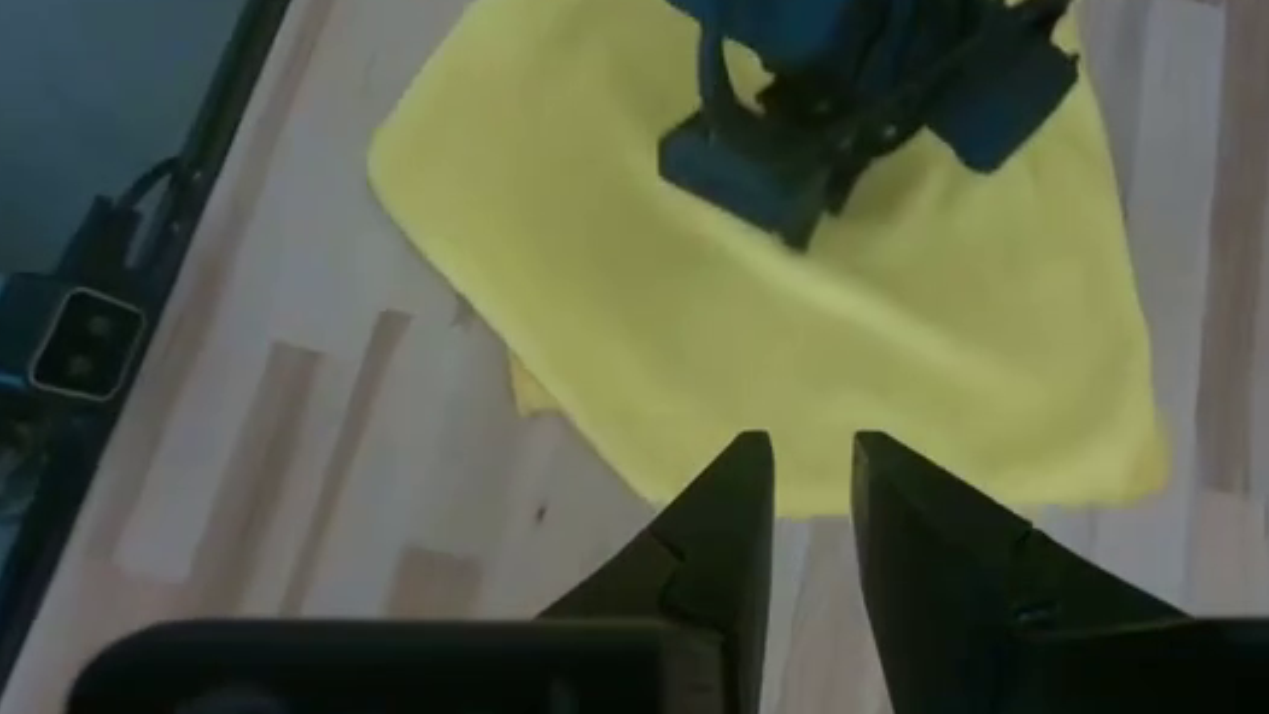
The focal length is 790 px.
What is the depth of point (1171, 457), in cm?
37.7
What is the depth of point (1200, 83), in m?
0.43
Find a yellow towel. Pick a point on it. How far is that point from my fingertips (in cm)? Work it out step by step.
Where the fingertips would meet: at (812, 459), depth: about 10.9 cm
Yellow towel: at (944, 331), depth: about 38.3 cm
Ahead = object depth - fingertip depth = 38.3 - 10.9 = 27.4 cm
Right of the fingertips: about 9.1 cm
Down from the fingertips: about -1.6 cm
Total distance = sqrt(ahead^2 + right^2 + down^2) = sqrt(27.4^2 + 9.1^2 + (-1.6)^2) = 28.9 cm
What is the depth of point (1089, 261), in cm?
39.6
